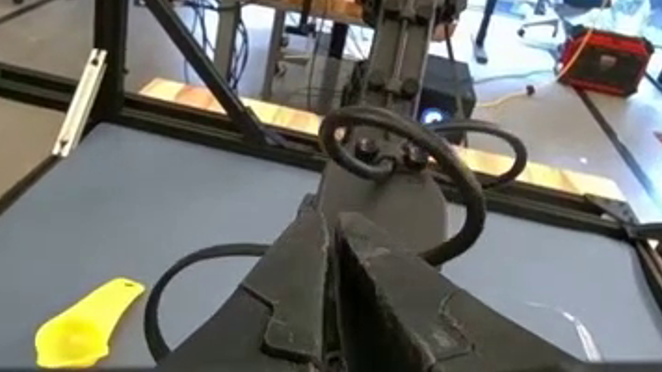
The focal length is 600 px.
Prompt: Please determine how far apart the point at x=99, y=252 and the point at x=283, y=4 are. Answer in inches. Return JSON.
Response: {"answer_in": 53.0}

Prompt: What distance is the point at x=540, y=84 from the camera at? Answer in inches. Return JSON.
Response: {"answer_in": 161.2}

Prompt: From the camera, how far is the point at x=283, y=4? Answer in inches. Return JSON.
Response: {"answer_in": 70.5}

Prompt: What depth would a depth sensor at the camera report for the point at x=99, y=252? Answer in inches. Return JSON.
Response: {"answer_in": 23.5}

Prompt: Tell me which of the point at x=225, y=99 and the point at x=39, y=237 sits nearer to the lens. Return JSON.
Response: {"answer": "point at x=39, y=237"}

